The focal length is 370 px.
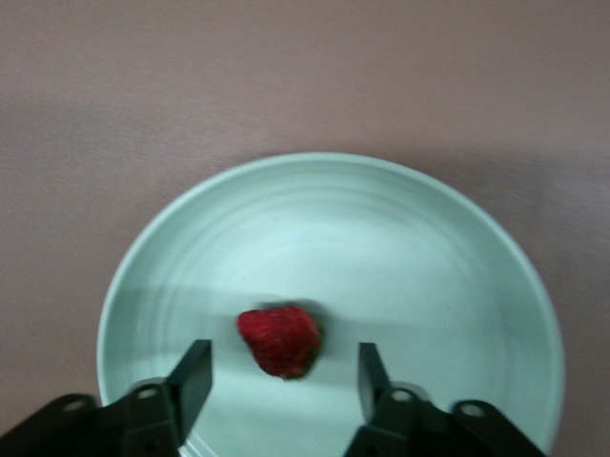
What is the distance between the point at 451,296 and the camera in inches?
6.68

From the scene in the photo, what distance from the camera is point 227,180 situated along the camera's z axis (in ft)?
0.50

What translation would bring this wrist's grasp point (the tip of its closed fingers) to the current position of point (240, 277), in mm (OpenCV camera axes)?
(-22, -41, 13)

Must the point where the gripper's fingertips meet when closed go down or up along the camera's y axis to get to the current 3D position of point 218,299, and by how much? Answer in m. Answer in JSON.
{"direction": "up", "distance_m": 0.030}

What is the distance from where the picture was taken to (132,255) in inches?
6.22

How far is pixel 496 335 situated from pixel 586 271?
53mm

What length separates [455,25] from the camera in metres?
0.16

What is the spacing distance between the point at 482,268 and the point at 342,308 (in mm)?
65

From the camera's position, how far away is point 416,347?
0.579 ft

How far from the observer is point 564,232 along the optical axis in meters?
0.17

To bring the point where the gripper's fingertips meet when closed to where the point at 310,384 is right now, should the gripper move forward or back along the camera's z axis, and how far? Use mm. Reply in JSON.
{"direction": "forward", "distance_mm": 20}

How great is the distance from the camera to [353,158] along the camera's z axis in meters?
0.15

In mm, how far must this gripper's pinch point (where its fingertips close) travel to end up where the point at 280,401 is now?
33

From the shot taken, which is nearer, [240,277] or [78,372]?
[240,277]

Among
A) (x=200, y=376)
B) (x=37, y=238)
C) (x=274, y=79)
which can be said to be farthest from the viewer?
(x=37, y=238)

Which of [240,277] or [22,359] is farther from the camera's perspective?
[22,359]

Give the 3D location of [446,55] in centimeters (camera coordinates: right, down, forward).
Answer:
(6.0, -7.7, 15.9)

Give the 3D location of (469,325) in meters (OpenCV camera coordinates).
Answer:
(0.074, 0.043, 0.170)

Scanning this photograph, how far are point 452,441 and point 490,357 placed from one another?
8.0 centimetres

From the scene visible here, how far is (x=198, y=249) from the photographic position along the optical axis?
172 mm

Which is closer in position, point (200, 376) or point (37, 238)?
point (200, 376)

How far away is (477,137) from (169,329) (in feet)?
0.56

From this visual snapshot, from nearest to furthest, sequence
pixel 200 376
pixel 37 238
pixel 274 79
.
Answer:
pixel 200 376, pixel 274 79, pixel 37 238

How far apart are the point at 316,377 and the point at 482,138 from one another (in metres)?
0.14

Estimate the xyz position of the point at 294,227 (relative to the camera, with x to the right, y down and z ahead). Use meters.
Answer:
(-0.006, -0.003, 0.171)

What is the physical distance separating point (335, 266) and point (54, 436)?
0.12 meters

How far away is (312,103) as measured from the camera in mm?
166
